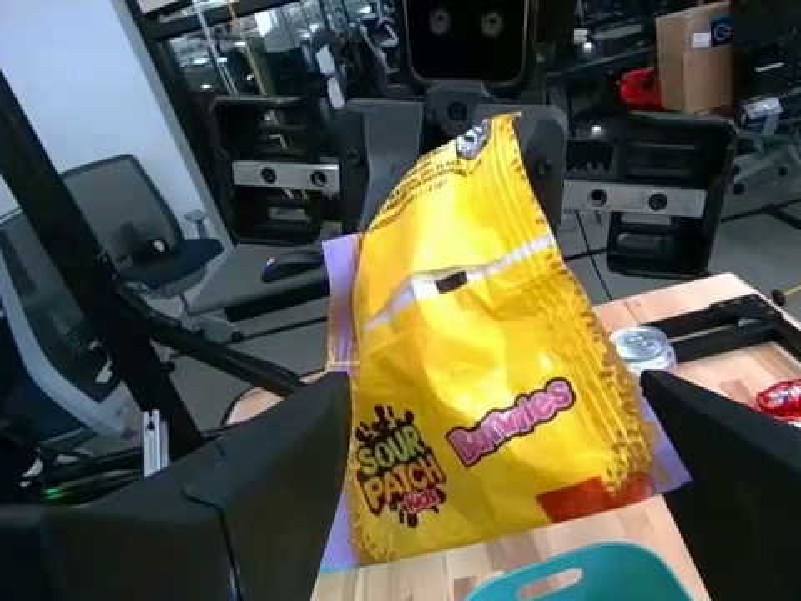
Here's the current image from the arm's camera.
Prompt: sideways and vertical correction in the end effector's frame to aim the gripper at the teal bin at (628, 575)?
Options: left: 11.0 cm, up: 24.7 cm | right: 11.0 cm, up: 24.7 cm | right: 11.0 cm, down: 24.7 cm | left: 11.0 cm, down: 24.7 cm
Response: right: 11.0 cm, down: 24.7 cm

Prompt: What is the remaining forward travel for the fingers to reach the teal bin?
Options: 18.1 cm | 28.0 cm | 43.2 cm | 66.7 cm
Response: 18.1 cm

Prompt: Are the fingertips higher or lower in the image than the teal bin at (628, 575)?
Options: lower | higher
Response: higher

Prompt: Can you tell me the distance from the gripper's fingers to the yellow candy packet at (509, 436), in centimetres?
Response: 1.5 cm.

